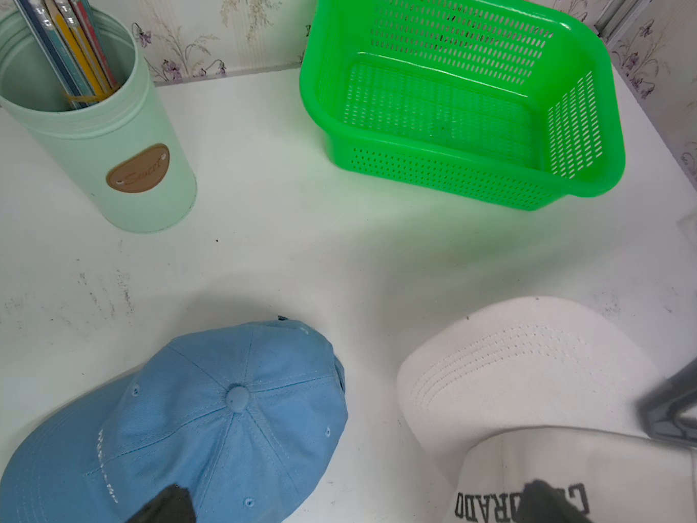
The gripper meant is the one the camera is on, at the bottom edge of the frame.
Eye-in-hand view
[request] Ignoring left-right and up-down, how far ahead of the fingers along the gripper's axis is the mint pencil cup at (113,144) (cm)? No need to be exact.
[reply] 23 centimeters
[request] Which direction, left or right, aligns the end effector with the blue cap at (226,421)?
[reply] left
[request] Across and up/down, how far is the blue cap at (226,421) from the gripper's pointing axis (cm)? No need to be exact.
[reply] 9 centimeters to the left, then 8 centimeters down
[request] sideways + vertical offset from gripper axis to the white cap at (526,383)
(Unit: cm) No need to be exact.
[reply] 10 centimeters to the right, then 4 centimeters down
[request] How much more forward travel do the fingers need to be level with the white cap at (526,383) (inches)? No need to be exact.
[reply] 4 inches
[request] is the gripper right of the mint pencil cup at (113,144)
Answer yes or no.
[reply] yes
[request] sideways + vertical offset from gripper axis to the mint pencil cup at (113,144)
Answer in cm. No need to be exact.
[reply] 19 centimeters to the left, then 7 centimeters up
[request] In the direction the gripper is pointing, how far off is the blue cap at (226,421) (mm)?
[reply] 111 millimeters
